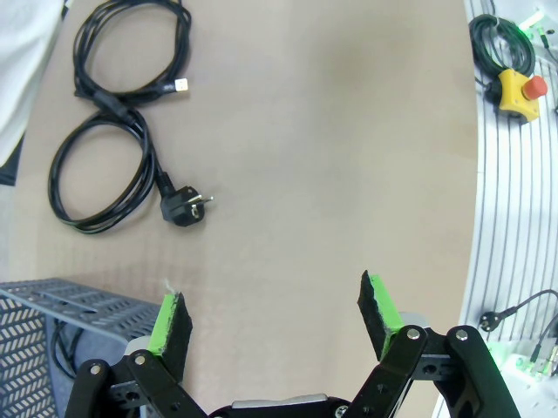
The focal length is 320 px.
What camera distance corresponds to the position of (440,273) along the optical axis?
12.39 inches

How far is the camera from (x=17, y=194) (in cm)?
33.4

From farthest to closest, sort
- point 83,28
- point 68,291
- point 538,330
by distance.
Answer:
point 538,330
point 83,28
point 68,291

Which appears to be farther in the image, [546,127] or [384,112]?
[546,127]

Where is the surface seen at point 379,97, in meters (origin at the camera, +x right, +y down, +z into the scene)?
(0.111, -0.130, 0.324)

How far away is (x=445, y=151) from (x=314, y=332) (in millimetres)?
247

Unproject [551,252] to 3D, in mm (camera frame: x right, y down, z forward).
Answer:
(526, 75, 446)

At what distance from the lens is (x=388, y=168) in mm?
321

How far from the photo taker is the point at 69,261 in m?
0.328

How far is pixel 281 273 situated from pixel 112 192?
21.1 centimetres

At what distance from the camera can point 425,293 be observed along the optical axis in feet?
1.032

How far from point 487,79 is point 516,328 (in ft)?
1.520

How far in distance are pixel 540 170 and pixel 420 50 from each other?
368mm

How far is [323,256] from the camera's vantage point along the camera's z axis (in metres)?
0.319

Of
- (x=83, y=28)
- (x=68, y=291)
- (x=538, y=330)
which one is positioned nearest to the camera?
(x=68, y=291)

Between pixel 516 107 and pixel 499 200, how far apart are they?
168mm

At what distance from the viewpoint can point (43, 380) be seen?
30.0cm

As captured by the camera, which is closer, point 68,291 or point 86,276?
point 68,291

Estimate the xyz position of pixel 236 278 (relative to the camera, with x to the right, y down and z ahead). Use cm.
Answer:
(-4.5, 6.7, 32.1)

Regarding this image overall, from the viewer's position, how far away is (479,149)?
1.516 feet

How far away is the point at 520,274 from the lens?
0.448 m

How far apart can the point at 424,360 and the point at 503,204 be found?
1.651 feet

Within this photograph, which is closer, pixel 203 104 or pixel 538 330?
pixel 203 104
